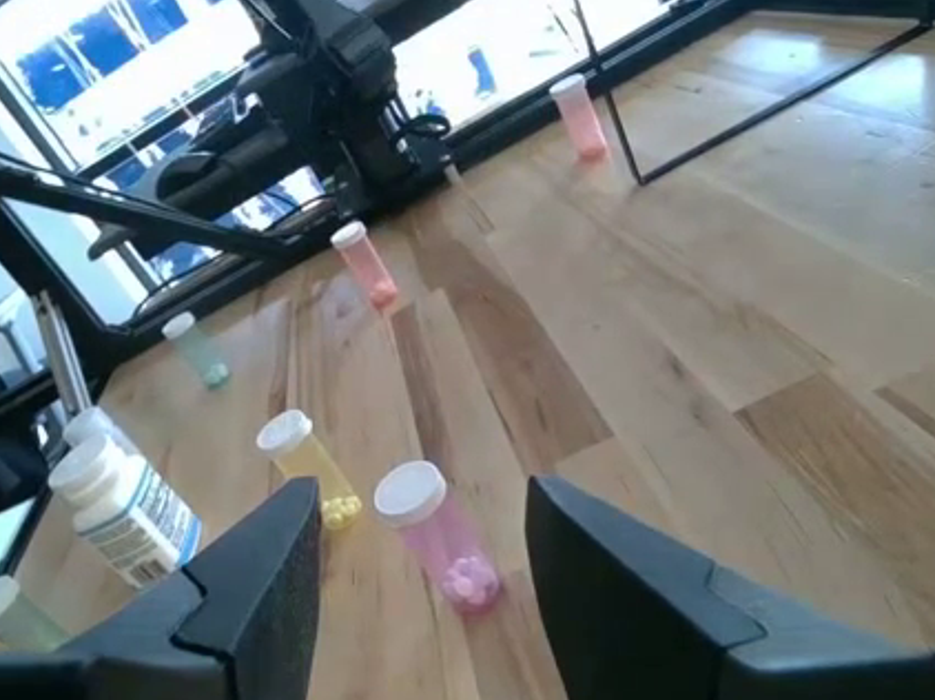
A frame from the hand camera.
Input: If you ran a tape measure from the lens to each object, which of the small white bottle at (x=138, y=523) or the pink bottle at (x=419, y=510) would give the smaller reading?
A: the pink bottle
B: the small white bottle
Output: A
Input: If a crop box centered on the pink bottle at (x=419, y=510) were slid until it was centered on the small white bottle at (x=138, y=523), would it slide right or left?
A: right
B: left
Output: B
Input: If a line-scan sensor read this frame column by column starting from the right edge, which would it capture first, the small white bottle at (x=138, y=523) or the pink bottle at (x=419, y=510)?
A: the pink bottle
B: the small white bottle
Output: A
